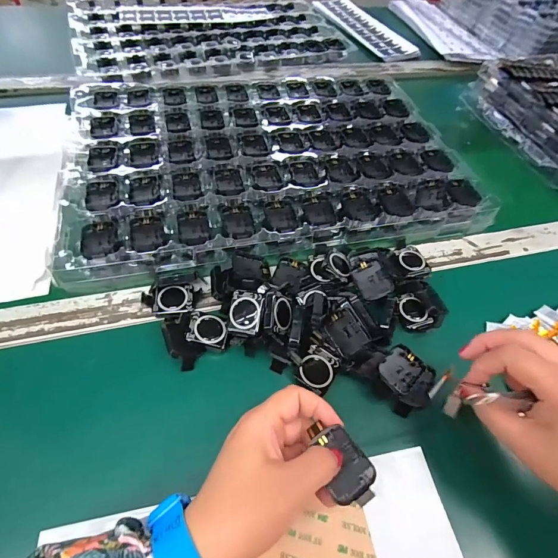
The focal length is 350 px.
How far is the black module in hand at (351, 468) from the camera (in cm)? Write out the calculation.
Opposite edges: (332, 425), (361, 507)
Actual size ~ 5.6 cm
Size in pixels = sqrt((361 - 332)**2 + (507 - 425)**2) = 87 px
Distance = focal length * actual size / size in pixels = 350 * 5.6 / 87 = 22.5 cm
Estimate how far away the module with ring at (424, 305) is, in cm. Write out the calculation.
Opposite edges: (421, 278), (421, 332)
Actual size ~ 5.5 cm
Size in pixels = 332 - 278 = 54 px
Distance = focal length * actual size / size in pixels = 350 * 5.5 / 54 = 35.6 cm
